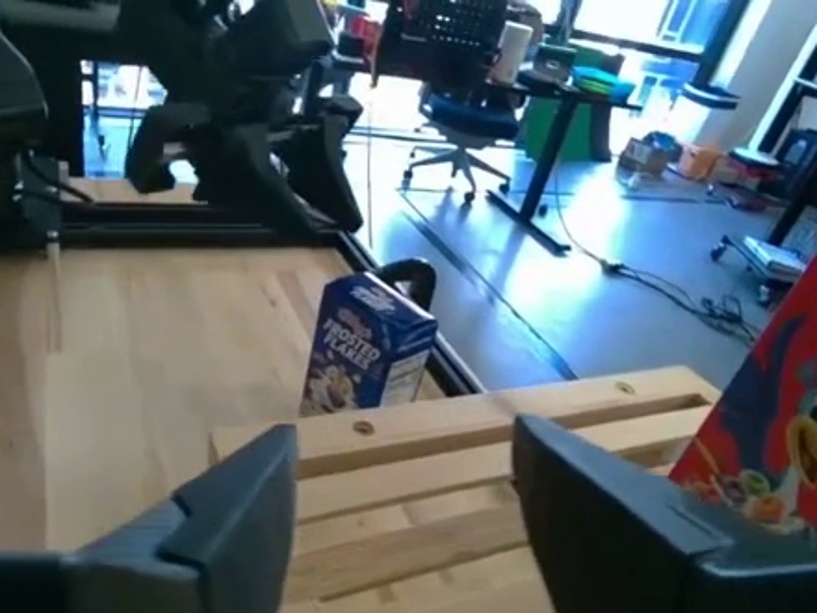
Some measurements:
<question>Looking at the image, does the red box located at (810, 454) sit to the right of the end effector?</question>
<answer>Yep</answer>
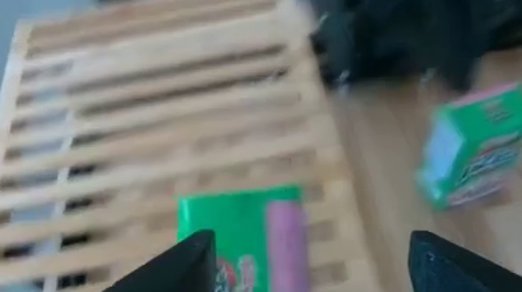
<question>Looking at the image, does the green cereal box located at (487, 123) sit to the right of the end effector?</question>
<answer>Yep</answer>
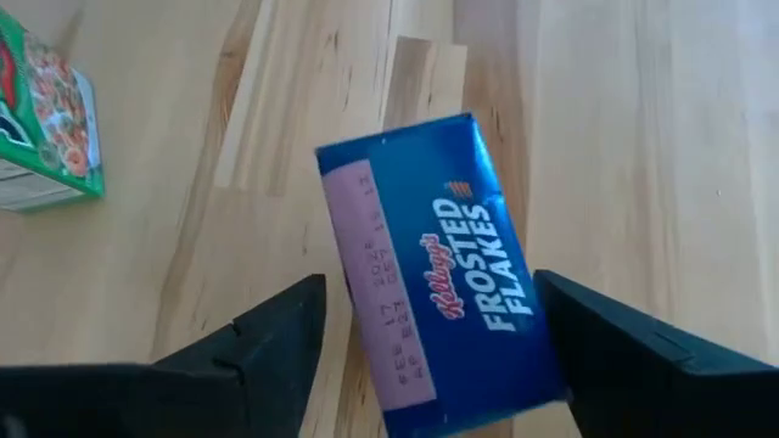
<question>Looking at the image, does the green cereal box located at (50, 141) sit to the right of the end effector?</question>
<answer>Nope</answer>
